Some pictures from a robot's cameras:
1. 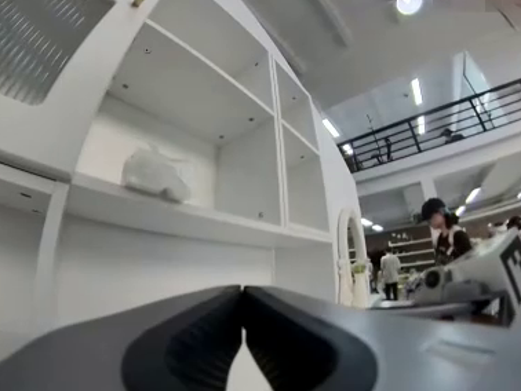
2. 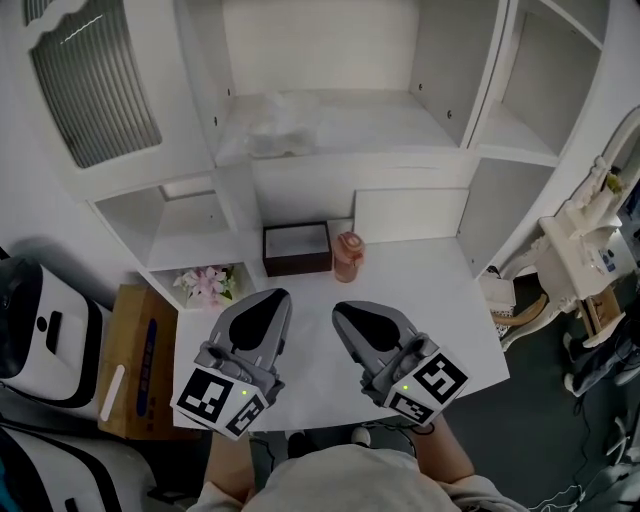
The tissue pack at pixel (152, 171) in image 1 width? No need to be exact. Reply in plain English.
A grasp on the tissue pack at pixel (152, 171) in image 1 requires a jaw opening of about 2 inches.
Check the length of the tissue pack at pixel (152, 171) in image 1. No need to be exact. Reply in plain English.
End to end, the tissue pack at pixel (152, 171) in image 1 spans about 3 inches.
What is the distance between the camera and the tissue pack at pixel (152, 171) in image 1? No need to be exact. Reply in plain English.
From where the picture was taken, the tissue pack at pixel (152, 171) in image 1 is about 10 inches away.
